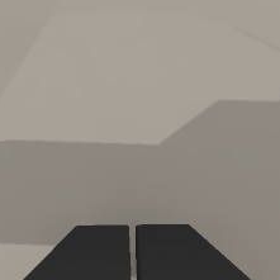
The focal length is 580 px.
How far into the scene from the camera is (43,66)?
0.291ft

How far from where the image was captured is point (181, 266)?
7.6cm

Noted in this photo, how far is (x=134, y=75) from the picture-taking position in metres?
0.089

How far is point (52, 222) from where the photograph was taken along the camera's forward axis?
9.1 centimetres

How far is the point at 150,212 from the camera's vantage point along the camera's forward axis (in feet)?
0.296

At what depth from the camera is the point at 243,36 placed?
8.8 centimetres

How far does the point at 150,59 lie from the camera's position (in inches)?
3.48
